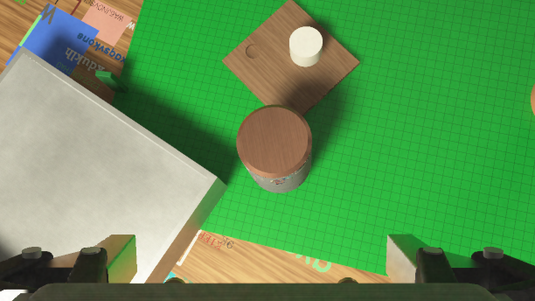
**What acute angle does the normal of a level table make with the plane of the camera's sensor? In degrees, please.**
76

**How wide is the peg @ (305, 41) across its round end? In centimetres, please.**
3.9

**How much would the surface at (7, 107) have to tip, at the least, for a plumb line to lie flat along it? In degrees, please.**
0

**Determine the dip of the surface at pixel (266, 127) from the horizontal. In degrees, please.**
0

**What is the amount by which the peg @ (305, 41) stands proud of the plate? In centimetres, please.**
2.7

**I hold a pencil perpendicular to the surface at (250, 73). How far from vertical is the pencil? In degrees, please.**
0

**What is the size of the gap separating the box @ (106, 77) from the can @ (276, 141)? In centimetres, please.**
17.8

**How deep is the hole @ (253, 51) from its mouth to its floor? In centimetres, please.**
0.5

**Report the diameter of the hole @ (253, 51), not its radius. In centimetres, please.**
2.0

